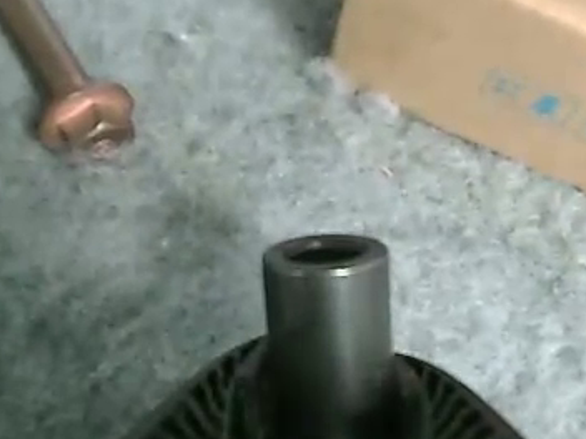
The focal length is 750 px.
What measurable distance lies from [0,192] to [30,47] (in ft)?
0.10

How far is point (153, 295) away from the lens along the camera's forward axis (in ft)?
0.51

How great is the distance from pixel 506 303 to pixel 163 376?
0.07m

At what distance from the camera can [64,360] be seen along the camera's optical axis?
150mm

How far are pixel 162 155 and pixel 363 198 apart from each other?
45 millimetres

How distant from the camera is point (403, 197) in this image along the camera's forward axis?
169mm

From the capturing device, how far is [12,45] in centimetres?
17.3

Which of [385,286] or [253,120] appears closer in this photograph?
[385,286]

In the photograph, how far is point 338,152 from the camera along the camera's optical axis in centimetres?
17.2

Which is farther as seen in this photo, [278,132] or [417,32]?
[278,132]

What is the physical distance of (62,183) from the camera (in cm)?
16.2

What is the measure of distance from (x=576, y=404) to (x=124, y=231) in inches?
4.05

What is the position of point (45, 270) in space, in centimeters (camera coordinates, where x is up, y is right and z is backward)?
(-1.0, -4.9, -15.6)

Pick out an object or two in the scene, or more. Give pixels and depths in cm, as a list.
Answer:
- black sleeve [327,296]: 10.8 cm

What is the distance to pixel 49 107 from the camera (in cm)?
15.8

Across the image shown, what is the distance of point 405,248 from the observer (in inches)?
6.49

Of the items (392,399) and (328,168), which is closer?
(392,399)

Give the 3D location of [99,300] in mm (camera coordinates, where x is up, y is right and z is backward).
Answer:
(-16, -38, -154)
